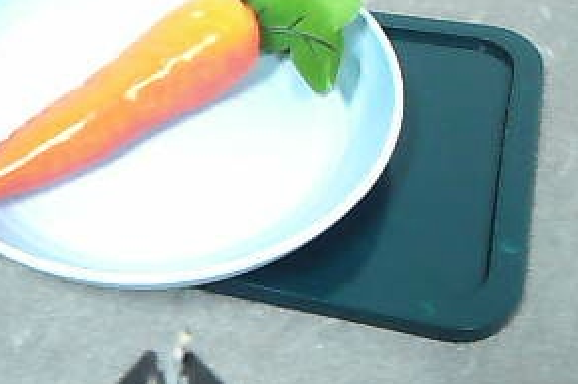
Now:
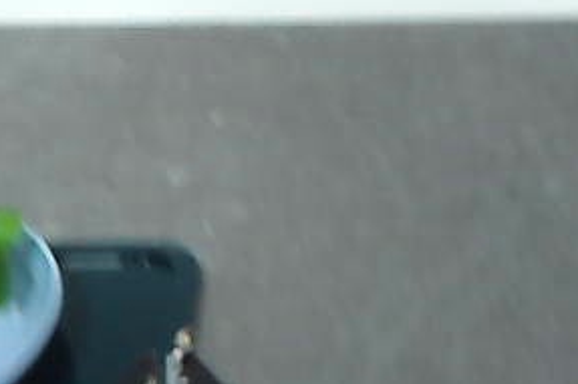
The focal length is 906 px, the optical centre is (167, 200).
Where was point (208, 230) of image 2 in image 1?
[545, 10]
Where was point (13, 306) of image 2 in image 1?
[336, 92]
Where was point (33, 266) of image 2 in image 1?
[362, 50]
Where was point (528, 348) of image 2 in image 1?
out of view
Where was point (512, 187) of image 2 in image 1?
out of view
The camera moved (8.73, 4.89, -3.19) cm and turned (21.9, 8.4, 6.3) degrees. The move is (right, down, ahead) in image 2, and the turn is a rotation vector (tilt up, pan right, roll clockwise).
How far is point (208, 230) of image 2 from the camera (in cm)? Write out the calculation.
In image 1: (545, 10)
Lens distortion: small
With the camera's turn undone = (545, 10) rotated by (-21.9, -8.4, -6.3) degrees = (389, 330)
Disparity in x = 389 − 208 = 181 px
Pixels from centre = 389 − 167 = 222 px
Depth = (focal length × move right − pixels from centre × move ahead) ÷ disparity = (906 × 8.73 − 222 × (-3.19)) ÷ 181 = (7909.38 − (-708.18)) ÷ 181 = 8617.56 ÷ 181 = 47.6 cm
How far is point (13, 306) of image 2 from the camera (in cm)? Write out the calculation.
In image 1: (336, 92)
Lens distortion: small
With the camera's turn undone = (336, 92) rotated by (-21.9, -8.4, -6.3) degrees = (209, 432)
Disparity in x = 209 − 13 = 196 px
Pixels from centre = 209 − 167 = 42 px
Depth = (focal length × move right − pixels from centre × move ahead) ÷ disparity = (906 × 8.73 − 42 × (-3.19)) ÷ 196 = (7909.38 − (-133.98)) ÷ 196 = 8043.36 ÷ 196 = 41.0 cm
